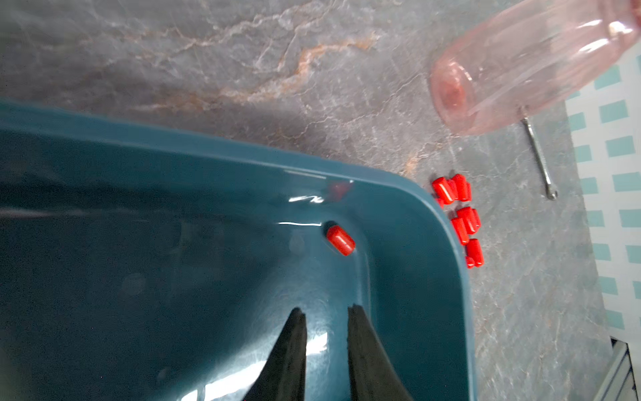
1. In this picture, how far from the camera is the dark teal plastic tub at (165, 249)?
10.1 cm.
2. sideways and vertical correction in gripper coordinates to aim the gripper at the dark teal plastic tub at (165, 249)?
Left 7.1 cm and up 2.2 cm.
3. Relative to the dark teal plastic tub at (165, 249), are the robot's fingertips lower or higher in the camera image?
Lower.
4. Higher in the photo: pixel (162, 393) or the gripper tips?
The gripper tips.
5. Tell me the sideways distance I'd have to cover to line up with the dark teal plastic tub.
Left 7.1 cm.
